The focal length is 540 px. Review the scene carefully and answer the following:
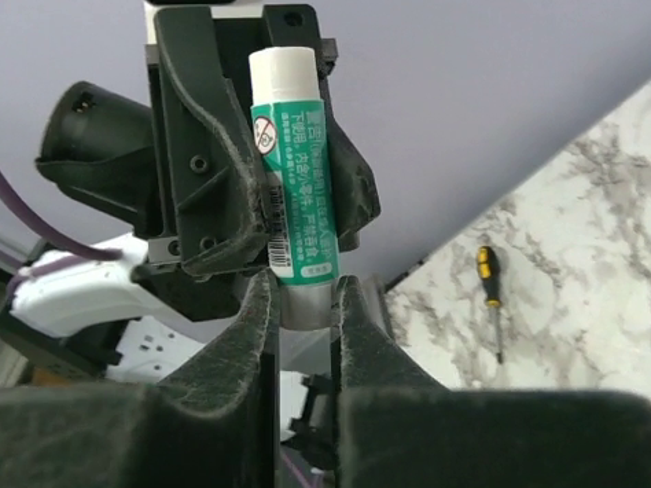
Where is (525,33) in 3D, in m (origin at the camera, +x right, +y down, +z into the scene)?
(0.251, -0.264, 0.653)

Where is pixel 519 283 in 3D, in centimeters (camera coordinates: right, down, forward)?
(23.3, 4.7, 64.1)

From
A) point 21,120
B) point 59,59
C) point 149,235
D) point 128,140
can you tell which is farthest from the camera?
point 21,120

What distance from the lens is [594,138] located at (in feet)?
2.210

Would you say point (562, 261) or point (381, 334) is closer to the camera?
point (381, 334)

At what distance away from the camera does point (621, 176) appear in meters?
0.610

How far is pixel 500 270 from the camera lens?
2.220 feet

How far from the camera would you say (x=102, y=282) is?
1.268ft

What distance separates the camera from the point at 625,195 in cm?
59.1

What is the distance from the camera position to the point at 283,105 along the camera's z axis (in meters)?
0.134

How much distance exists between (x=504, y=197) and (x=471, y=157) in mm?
72

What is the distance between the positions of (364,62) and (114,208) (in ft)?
1.474

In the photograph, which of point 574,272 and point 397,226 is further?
point 397,226

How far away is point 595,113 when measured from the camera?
2.371 ft

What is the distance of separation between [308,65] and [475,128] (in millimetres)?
634

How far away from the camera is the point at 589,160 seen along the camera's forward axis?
659 mm

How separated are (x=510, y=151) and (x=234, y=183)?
65.0cm

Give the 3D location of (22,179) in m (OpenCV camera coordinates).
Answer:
(-0.405, -0.087, 0.721)

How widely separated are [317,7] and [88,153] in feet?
1.414

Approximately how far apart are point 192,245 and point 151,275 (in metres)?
0.167

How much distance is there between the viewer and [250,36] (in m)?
0.204

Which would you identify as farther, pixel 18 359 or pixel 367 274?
pixel 18 359

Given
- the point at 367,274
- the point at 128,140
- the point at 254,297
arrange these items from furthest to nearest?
the point at 367,274 → the point at 128,140 → the point at 254,297
